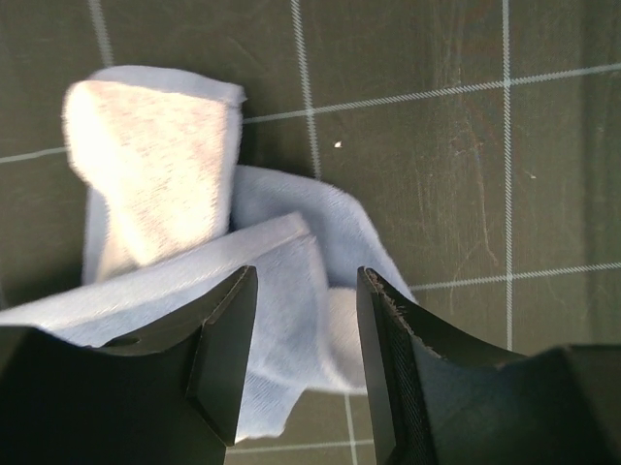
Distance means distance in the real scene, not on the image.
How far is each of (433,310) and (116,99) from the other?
204 millimetres

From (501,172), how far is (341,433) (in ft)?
0.637

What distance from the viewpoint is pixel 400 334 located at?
8.4cm

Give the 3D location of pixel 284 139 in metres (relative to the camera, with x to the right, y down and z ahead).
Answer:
(-0.015, -0.051, 0.209)

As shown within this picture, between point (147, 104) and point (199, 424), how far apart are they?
149mm

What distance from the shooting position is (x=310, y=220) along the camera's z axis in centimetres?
20.7

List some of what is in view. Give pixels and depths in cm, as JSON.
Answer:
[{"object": "towel", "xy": [155, 164], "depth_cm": 17.7}]

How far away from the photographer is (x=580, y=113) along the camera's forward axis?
0.198 metres

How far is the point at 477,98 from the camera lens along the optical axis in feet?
0.654

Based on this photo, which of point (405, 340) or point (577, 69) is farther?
point (577, 69)

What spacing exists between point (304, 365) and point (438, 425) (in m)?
0.135

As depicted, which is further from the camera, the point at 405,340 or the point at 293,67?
the point at 293,67

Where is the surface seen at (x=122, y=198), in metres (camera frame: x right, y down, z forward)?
(-0.090, -0.016, 0.180)

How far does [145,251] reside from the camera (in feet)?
0.604

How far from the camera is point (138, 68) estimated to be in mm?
184

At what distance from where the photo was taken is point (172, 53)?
0.660 ft

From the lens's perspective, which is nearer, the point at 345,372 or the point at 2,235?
the point at 345,372

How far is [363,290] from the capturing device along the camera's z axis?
0.138 meters
